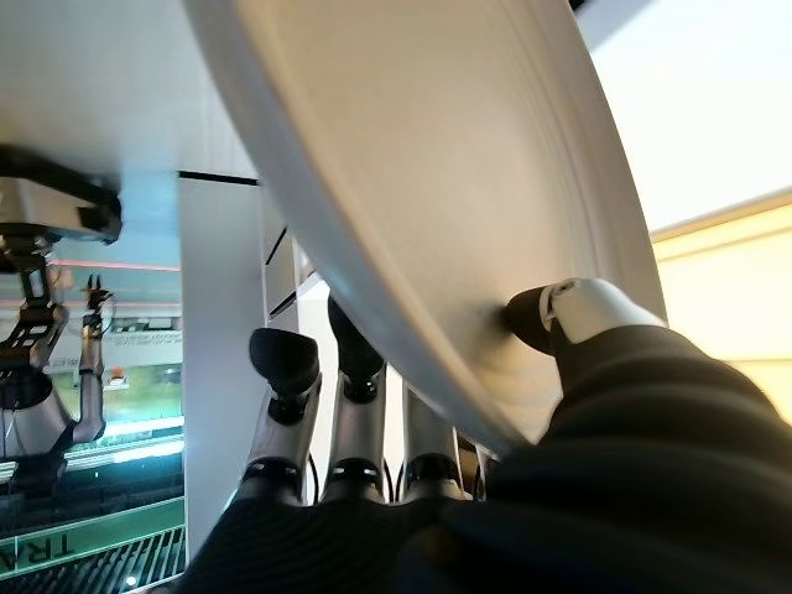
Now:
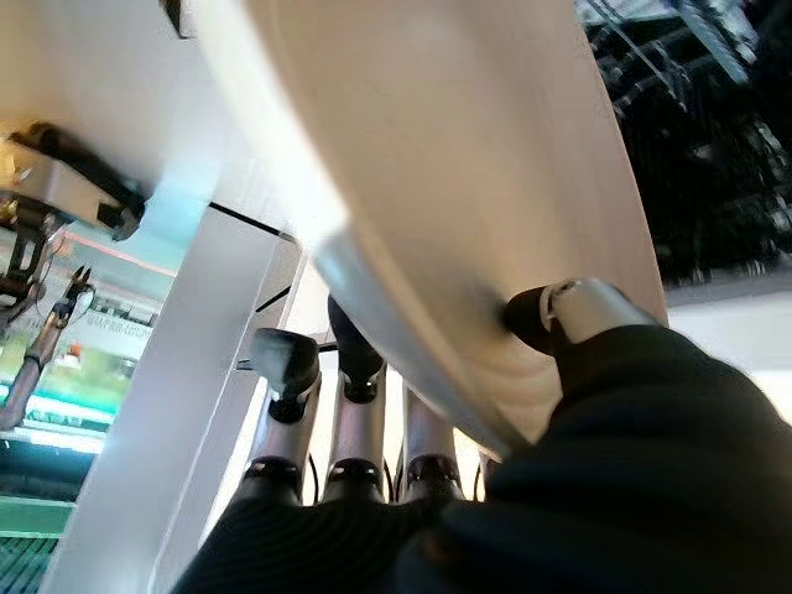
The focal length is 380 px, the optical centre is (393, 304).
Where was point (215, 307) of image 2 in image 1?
[228, 272]
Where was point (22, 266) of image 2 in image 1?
[37, 294]
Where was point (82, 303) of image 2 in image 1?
[106, 315]
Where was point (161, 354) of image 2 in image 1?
[198, 329]
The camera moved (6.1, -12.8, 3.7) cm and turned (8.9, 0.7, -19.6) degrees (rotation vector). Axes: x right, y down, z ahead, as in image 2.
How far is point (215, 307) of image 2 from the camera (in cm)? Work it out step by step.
In image 1: (228, 272)
Lens distortion: small
Without the rotation = (228, 272) rotated by (-8.9, -0.7, 19.6) degrees = (235, 276)
Parallax in y = 276 - 307 = -31 px
Pixels from centre = 276 - 304 = -28 px
Depth = (focal length * move down - pixels from centre * move ahead) / parallax = (380 * (-12.8) - (-28) * 3.7) / (-31) = (-4864 - (-103.6)) / (-31) = -4760.4 / (-31) = 153.6 cm
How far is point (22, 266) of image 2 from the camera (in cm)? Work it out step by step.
In image 1: (37, 294)
Lens distortion: small
Without the rotation = (37, 294) rotated by (-8.9, -0.7, 19.6) degrees = (48, 233)
Parallax in y = 233 - 266 = -33 px
Pixels from centre = 233 - 304 = -71 px
Depth = (focal length * move down - pixels from centre * move ahead) / parallax = (380 * (-12.8) - (-71) * 3.7) / (-33) = (-4864 - (-262.7)) / (-33) = -4601.3 / (-33) = 139.4 cm
